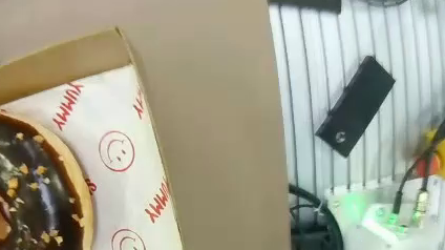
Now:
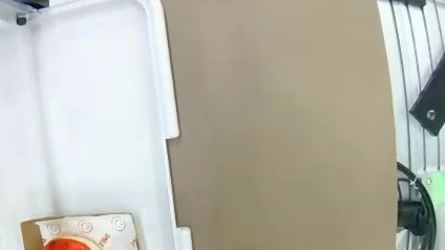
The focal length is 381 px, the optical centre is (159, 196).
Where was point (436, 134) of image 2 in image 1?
[346, 156]
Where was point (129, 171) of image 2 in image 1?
out of view
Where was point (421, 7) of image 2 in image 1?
[335, 15]
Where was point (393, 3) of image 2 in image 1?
[301, 12]
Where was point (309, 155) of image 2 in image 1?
[191, 225]
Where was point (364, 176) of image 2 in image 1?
[254, 238]
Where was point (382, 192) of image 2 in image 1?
out of view
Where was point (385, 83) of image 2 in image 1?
[278, 140]
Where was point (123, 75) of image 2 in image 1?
out of view
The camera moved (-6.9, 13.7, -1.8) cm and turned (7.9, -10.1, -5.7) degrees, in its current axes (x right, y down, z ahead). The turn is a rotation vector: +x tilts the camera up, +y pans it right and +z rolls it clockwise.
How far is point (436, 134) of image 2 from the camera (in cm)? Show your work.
In image 1: (346, 156)
Lens distortion: too large to triangulate
Depth ≈ 47.6 cm
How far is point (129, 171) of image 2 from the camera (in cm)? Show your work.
In image 1: out of view, so can't triangulate
Depth ≈ 42.9 cm
